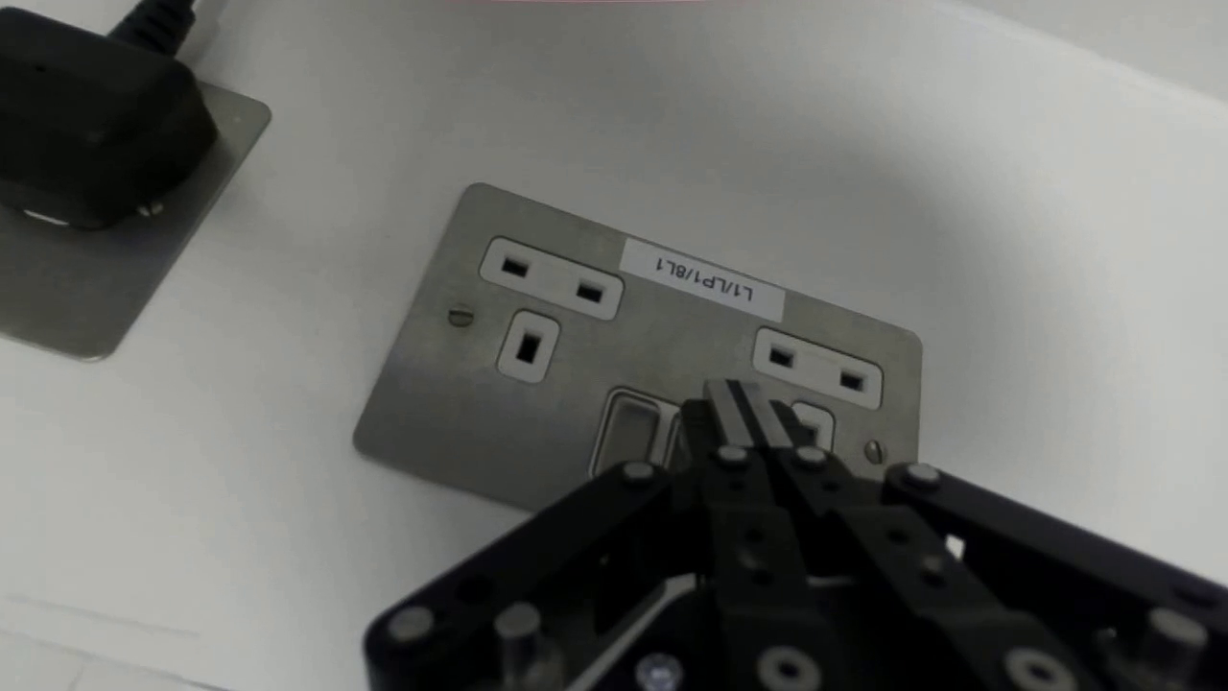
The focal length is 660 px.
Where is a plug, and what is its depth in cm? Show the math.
Pixel: (108, 131)
Edge pixels: (108, 36), (108, 226)
Apparent size = 226 - 36 = 190 px
Real size ≈ 4.6 cm
Distance = focal length * real size / apparent size = 660 * 4.6 / 190 = 16.0 cm
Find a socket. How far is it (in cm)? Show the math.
Pixel: (526, 270)
Edge pixels: (486, 256), (619, 302)
Apparent size = sqrt((619 - 486)^2 + (302 - 256)^2) = 141 px
Real size ≈ 4.0 cm
Distance = focal length * real size / apparent size = 660 * 4.0 / 141 = 18.7 cm
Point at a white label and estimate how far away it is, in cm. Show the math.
Pixel: (658, 265)
Edge pixels: (623, 253), (783, 306)
Apparent size = sqrt((783 - 623)^2 + (306 - 253)^2) = 169 px
Real size ≈ 5.1 cm
Distance = focal length * real size / apparent size = 660 * 5.1 / 169 = 19.9 cm
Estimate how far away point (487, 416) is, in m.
0.167
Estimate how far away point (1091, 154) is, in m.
0.255
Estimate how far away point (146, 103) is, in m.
0.159
